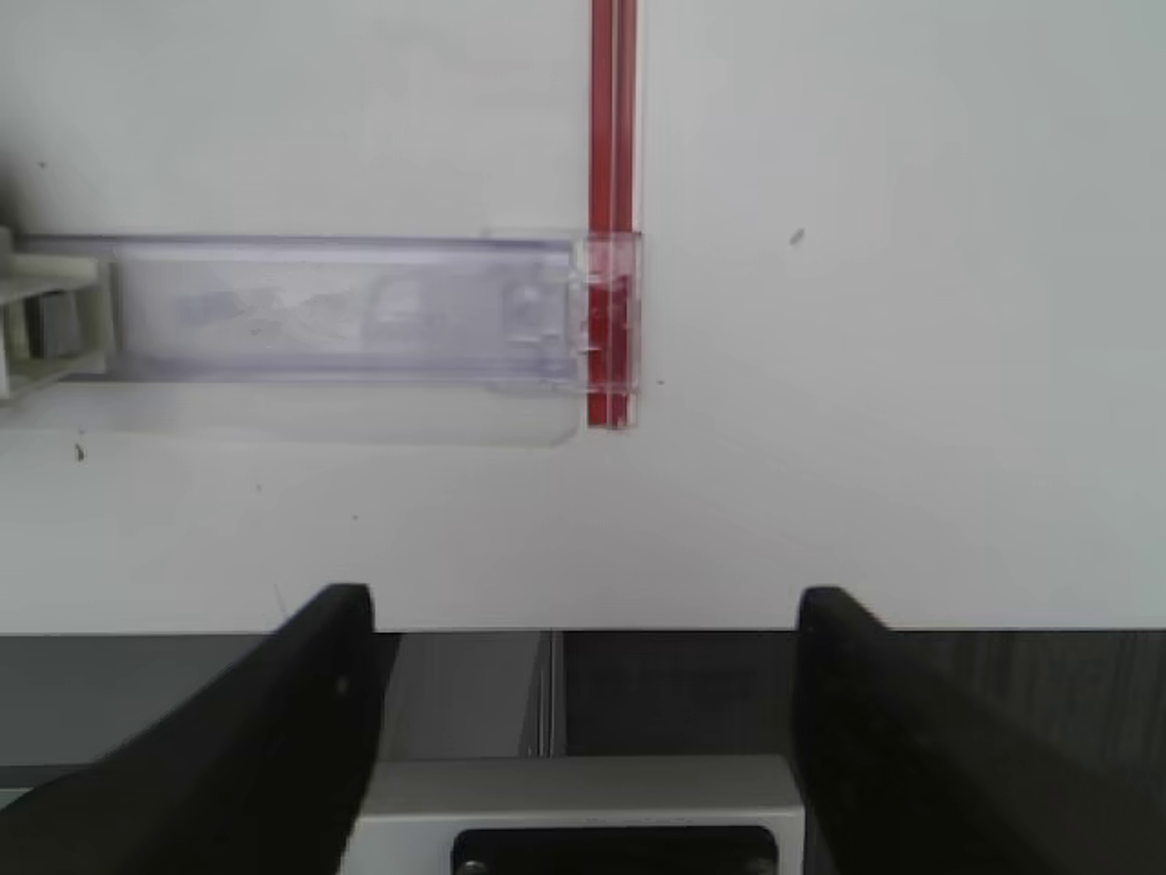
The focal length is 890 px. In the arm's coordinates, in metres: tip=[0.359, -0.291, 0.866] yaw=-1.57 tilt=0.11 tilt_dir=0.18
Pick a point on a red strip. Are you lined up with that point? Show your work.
Red strip: at (613, 338)
Spot straight below the gripper: (592, 429)
Error right in the picture ≈ 0.005 m
Error up in the picture ≈ 0.023 m
Picture right, in the arm's axes = (cos(yaw), sin(yaw)) = (cos(-1.57), sin(-1.57)) = (0.001, -1.000)
Picture up, in the arm's axes = (-sin(yaw), cos(yaw)) = (1.000, 0.001)
Move = error right × picture right + error up × picture up = 0.005 × (0.001, -1.000) + 0.023 × (1.000, 0.001) = (0.023, -0.005) m
Target = tip + move = (0.359, -0.291) + (0.023, -0.005) = (0.382, -0.296) m
Distance to move = √(0.023² + (-0.005)²) = 0.024 m
Lined up (within 0.02 m)? 0.024 ≥ 0.02, so no
